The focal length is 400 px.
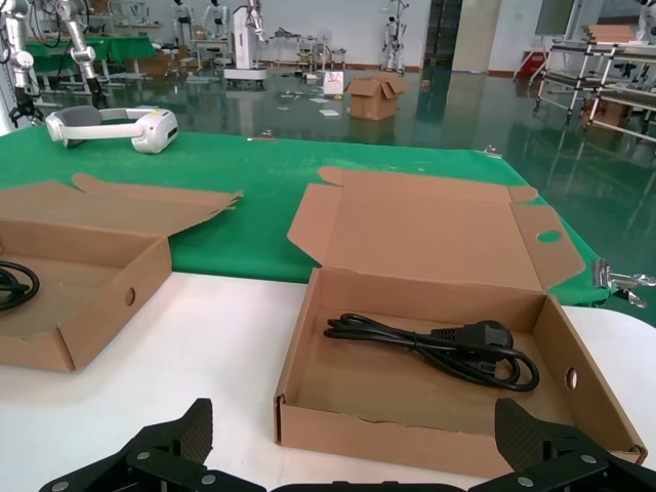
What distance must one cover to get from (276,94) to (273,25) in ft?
5.930

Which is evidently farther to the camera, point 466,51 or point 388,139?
point 466,51

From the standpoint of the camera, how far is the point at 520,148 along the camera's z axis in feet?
11.677

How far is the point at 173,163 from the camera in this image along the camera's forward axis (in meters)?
0.803

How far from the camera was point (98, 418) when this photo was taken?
315 millimetres

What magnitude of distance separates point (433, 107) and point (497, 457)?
4.665 metres

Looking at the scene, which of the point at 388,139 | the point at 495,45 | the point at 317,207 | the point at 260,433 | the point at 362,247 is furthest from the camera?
the point at 495,45

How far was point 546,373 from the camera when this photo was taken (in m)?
0.374

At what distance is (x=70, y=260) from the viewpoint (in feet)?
1.668

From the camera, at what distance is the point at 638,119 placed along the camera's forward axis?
12.928ft

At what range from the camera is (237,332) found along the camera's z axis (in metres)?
0.408

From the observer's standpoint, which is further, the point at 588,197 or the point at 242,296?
the point at 588,197

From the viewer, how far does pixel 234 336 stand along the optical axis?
0.403 meters

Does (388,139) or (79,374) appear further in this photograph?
(388,139)

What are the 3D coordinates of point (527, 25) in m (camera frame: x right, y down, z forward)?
(2.669, -3.009, 5.363)

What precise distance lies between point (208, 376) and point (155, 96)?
515.7cm

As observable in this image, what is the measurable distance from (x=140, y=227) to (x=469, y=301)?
40.5 centimetres

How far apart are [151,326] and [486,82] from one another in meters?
6.038

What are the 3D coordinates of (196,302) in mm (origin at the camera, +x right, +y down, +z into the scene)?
(-149, 62, 448)

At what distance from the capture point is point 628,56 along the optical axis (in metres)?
3.629

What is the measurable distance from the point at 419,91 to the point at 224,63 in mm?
3134

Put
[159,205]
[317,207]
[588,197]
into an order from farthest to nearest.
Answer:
[588,197]
[159,205]
[317,207]

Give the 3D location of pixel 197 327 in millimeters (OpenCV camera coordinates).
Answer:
(-136, 82, 412)
